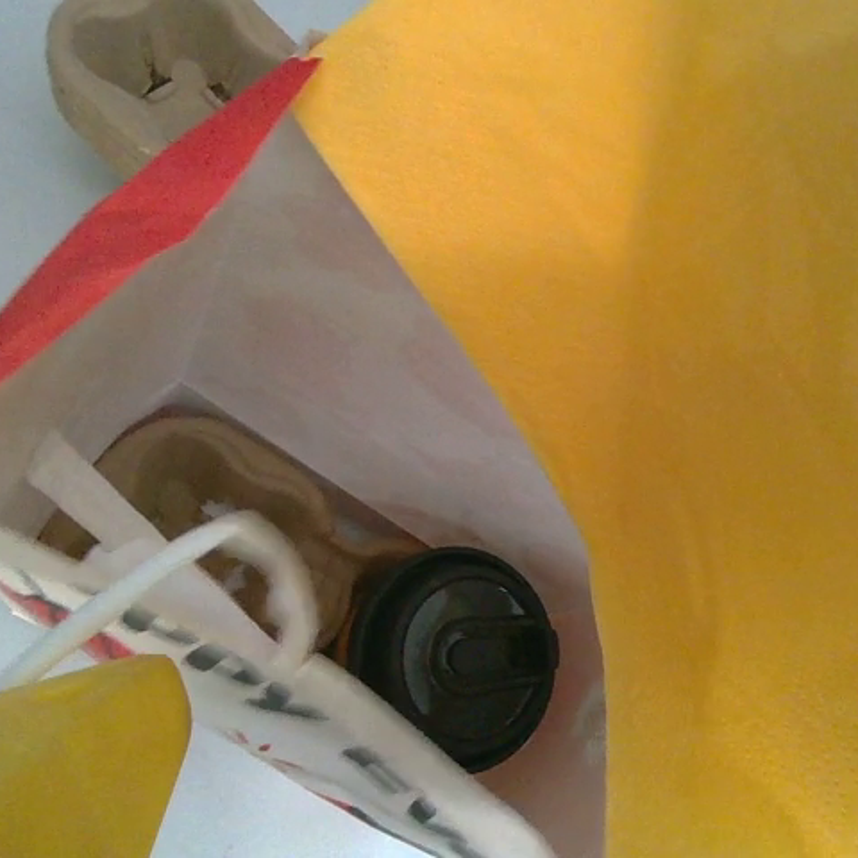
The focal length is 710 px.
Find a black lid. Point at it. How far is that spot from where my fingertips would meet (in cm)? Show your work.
Where the fingertips would meet: at (536, 689), depth ≈ 9.4 cm
Black lid: at (454, 642), depth ≈ 27.2 cm
Ahead = object depth - fingertip depth = 27.2 - 9.4 = 17.8 cm
Right of the fingertips ≈ -2.9 cm
Down from the fingertips ≈ 4.8 cm
Total distance = √(ahead² + right² + down²) = √(17.8² + (-2.9)² + 4.8²) = 18.7 cm
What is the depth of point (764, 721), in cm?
11.7
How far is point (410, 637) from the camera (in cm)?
26.5
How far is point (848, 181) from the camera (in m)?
0.121
